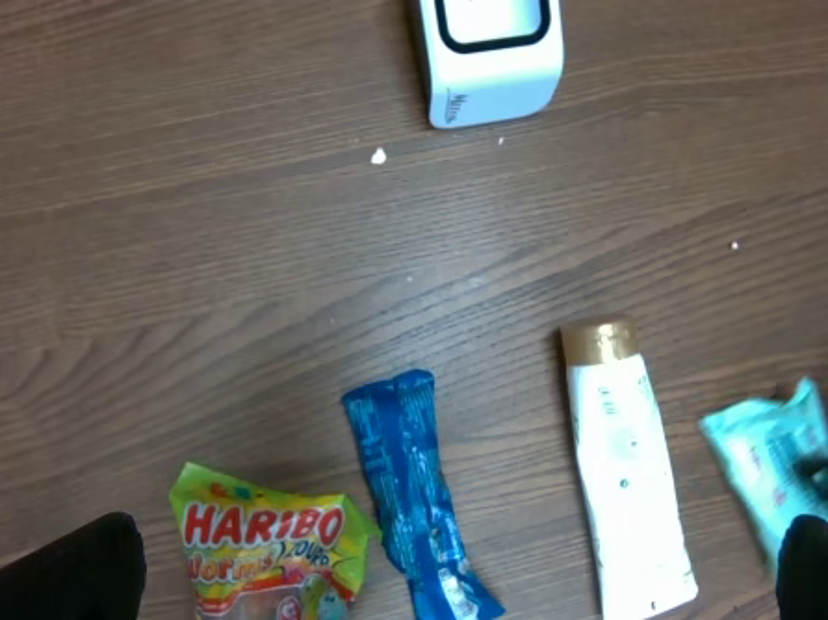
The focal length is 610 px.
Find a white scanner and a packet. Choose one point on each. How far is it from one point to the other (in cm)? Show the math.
White scanner: pixel (492, 39), depth ≈ 37.4 cm
Packet: pixel (273, 541), depth ≈ 35.8 cm
Offset across the image ≈ 33.4 cm
Depth offset = 37.4 - 35.8 = 1.6 cm
Total distance = √(offset across the image² + depth offset²) = √(33.4² + 1.6²) = 33.4 cm
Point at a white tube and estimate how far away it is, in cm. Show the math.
Location: (645, 568)
Edge pixels: (604, 318), (651, 614)
Apparent size = √((651 - 604)² + (614 - 318)²) = 300 px
Real size ≈ 21.1 cm
Depth = focal length × real size / apparent size = 610 × 21.1 / 300 = 42.9 cm
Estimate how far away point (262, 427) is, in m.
0.403
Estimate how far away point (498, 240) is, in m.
0.433
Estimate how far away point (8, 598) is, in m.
0.068
